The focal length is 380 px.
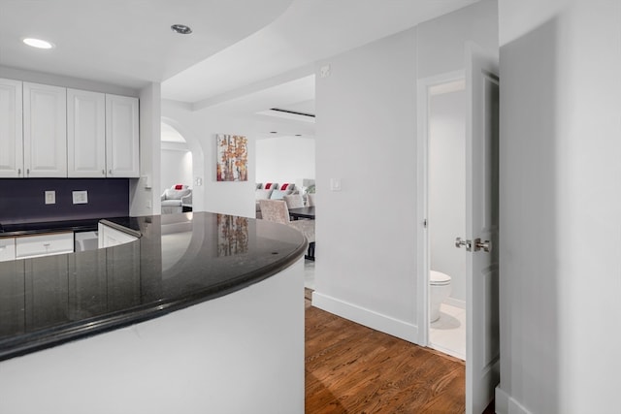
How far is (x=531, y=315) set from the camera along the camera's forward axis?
5.81 ft

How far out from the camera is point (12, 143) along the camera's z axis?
9.62 ft

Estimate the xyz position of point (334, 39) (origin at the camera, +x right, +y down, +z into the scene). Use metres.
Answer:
(0.19, -1.33, 2.98)

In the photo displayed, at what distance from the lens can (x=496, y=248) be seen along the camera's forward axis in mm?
2105

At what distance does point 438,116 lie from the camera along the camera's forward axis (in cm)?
363

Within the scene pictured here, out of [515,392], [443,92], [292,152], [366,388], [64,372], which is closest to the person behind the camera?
[64,372]

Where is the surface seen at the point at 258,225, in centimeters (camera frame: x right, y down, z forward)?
(-28, 10, 202)

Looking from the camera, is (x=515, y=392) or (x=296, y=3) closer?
(x=515, y=392)

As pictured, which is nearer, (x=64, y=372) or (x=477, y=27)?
(x=64, y=372)

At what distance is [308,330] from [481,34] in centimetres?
249

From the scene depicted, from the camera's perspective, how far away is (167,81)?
4461 mm

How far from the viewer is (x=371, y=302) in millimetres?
3166

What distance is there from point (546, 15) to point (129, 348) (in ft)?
6.52

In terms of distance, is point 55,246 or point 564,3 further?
point 55,246

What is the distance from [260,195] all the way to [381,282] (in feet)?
25.3

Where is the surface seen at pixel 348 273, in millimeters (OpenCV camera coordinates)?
(341, 596, 3357)

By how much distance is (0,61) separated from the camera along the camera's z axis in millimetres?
2854

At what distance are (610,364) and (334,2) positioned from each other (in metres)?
2.31

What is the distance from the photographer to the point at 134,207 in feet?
12.4

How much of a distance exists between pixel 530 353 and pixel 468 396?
14.4 inches

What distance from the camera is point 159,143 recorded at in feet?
11.6

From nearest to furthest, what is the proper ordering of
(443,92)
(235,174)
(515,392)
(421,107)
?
(515,392), (421,107), (443,92), (235,174)

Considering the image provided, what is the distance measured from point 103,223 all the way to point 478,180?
2.34 metres
